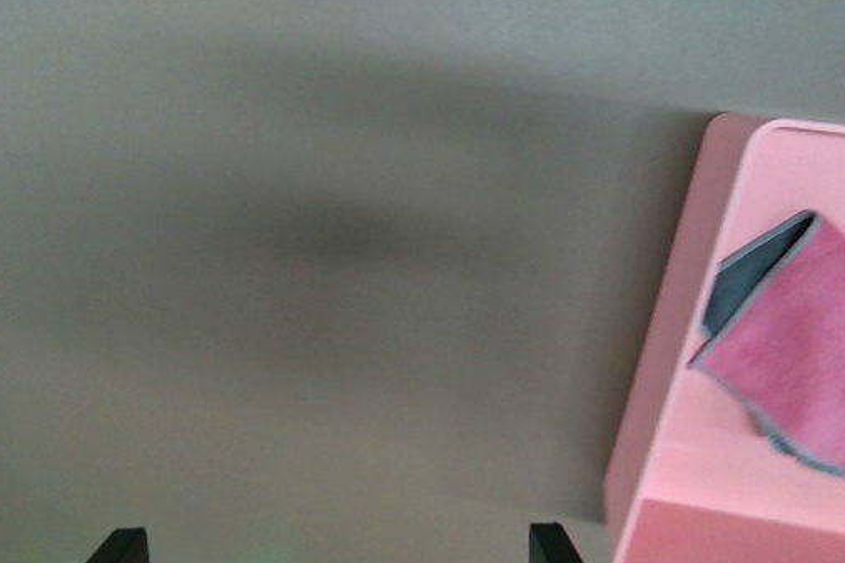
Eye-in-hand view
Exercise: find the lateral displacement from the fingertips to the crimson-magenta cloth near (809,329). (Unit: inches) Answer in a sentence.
I need to move sideways to line up with the crimson-magenta cloth near (809,329), and the move is 11.6 in to the right.
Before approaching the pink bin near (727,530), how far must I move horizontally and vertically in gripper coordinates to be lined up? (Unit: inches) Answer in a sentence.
The in-plane displacement from the gripper axis to the pink bin near (727,530) amounts to 10.9 in to the right and 6.1 in down.
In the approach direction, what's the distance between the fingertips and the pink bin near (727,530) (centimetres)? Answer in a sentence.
In the gripper's forward direction, the gap from the tips to the pink bin near (727,530) measures 31.3 cm.
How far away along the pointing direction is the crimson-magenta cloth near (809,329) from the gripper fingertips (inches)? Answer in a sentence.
Projected onto the approach axis, the distance from the fingertips to the crimson-magenta cloth near (809,329) comes to 10.3 in.
